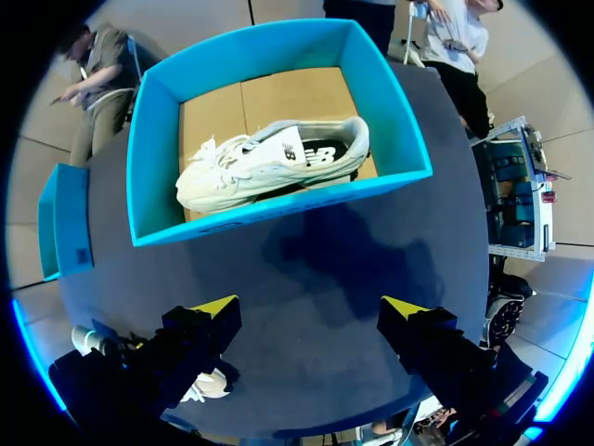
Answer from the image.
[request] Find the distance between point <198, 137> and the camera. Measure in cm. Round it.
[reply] about 30 centimeters
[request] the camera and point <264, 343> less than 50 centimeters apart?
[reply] yes
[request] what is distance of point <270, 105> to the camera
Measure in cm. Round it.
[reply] about 31 centimeters
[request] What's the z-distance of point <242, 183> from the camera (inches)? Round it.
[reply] about 9 inches
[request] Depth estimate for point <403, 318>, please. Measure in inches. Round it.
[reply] about 3 inches
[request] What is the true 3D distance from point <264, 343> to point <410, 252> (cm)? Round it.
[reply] about 33 centimeters
